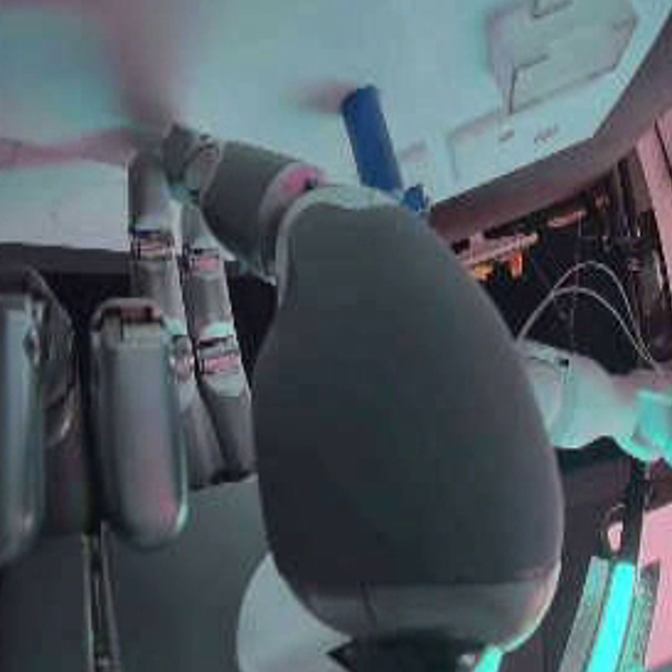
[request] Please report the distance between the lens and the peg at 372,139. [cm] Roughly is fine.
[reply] I'd say 12 centimetres.
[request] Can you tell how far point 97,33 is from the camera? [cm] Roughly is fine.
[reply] Close to 6 centimetres.
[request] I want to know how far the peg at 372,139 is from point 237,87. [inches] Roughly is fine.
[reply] The distance is about 2 inches.
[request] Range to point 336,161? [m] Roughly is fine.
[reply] 0.19 metres, roughly.
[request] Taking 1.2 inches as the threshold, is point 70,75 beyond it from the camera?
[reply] Yes
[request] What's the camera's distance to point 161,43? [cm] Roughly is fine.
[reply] About 8 centimetres from the camera.
